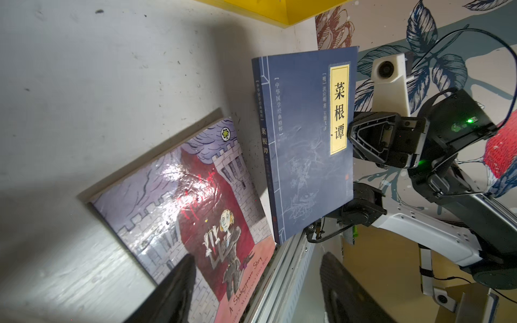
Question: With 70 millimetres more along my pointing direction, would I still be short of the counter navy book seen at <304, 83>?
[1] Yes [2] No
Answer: 1

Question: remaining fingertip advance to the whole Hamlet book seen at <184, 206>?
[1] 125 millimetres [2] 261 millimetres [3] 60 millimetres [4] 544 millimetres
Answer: 3

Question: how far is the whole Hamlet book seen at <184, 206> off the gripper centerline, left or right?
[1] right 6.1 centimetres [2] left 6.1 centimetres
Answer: 2

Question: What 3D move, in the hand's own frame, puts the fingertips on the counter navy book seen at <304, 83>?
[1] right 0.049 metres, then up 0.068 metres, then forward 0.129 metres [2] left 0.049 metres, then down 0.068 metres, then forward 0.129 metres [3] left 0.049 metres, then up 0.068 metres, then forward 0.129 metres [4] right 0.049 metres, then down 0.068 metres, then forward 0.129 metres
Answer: 1

